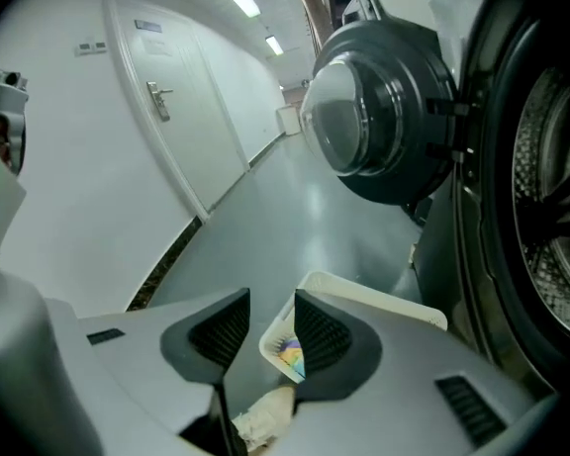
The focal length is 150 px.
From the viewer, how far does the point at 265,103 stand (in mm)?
2694

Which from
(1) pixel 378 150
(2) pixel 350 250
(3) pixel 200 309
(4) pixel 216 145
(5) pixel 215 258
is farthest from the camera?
(4) pixel 216 145

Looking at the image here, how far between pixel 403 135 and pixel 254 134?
2.492 m

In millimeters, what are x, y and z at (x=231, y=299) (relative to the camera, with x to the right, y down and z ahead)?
(-32, 43, 82)

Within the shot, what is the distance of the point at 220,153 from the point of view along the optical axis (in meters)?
1.353

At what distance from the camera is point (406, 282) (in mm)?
435

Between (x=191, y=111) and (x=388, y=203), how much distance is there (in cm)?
157.8

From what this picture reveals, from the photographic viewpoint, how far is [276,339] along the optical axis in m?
0.316

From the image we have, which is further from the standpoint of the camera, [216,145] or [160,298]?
[216,145]

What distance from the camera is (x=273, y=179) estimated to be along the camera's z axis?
4.671 ft

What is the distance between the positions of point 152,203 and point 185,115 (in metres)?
0.820

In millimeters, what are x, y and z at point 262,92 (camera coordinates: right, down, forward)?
(-464, -3051, 2563)

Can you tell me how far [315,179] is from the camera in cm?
119.3

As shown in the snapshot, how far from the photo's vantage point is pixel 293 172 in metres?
1.435

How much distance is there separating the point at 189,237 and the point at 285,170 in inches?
45.01

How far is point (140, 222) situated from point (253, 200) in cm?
82.3

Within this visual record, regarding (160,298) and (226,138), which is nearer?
(160,298)

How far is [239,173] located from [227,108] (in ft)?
2.867

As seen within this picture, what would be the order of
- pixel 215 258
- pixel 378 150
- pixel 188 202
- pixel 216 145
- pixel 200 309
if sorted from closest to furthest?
pixel 200 309, pixel 378 150, pixel 215 258, pixel 188 202, pixel 216 145

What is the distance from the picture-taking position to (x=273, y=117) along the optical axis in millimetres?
3175

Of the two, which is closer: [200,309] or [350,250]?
[200,309]

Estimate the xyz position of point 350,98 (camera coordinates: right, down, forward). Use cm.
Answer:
(12.7, -23.8, 20.8)

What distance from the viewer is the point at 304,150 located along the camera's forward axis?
1.982m
